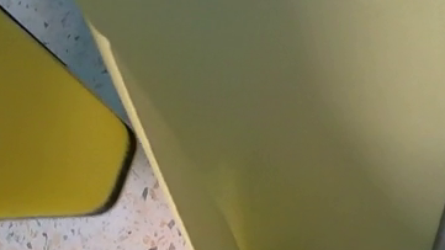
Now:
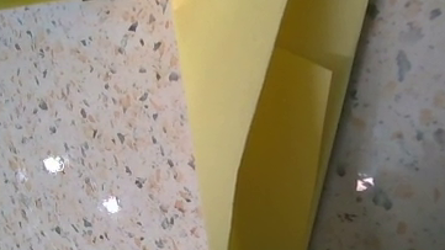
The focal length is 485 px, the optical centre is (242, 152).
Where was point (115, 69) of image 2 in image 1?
out of view
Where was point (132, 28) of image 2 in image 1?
out of view
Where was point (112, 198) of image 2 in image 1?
out of view
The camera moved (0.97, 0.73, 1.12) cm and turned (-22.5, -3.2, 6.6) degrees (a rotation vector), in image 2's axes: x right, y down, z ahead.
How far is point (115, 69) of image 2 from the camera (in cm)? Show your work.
Same point in image 1: out of view, so can't triangulate
Depth by eye ≈ 11.9 cm
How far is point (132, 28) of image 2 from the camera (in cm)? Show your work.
Same point in image 1: out of view, so can't triangulate
Depth by eye ≈ 11.3 cm
